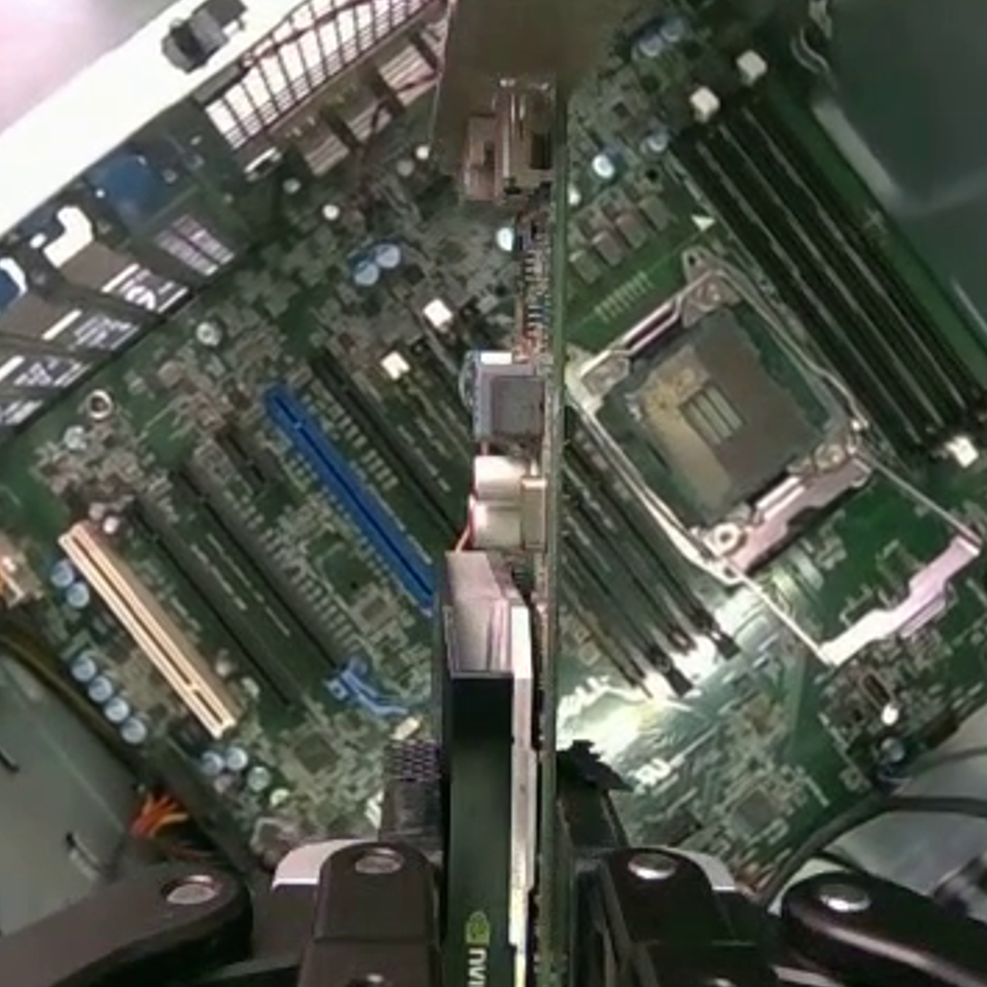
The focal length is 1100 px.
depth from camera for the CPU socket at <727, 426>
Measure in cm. It's roughly 38.2 centimeters from the lens.
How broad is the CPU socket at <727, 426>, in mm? 76 millimeters
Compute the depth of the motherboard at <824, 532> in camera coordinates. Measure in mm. That's 385 millimeters.
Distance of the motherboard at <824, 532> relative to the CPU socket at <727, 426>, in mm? That's roughly 51 millimeters.
